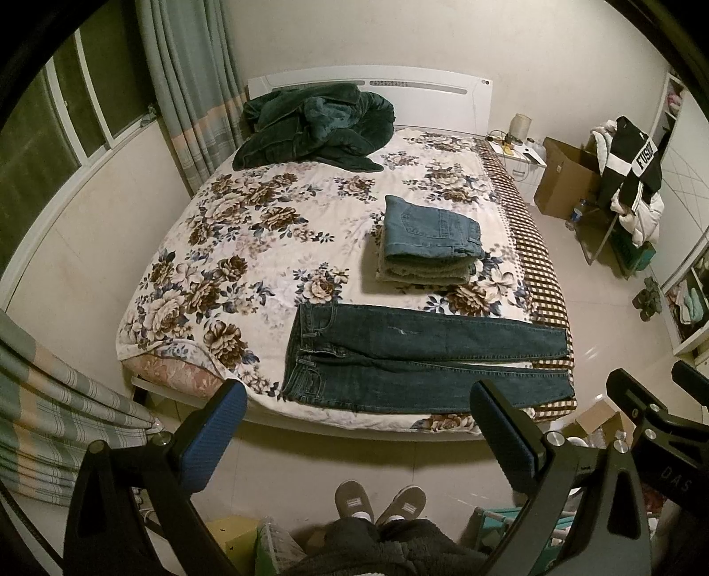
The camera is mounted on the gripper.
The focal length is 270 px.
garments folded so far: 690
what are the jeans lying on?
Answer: they're on a bed with a floral cover.
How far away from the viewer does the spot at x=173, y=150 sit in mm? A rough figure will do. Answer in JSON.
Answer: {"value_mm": 1197}
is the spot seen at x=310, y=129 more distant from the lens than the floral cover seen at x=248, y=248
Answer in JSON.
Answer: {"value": true}
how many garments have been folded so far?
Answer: 690 garments
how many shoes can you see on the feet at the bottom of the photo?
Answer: there are two shoes.
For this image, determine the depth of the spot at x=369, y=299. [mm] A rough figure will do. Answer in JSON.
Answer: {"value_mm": 843}
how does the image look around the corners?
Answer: dark and rounded off, like a fisheye lens
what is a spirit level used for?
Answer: it's used to check whether a surface is perfectly horizontal or vertical.
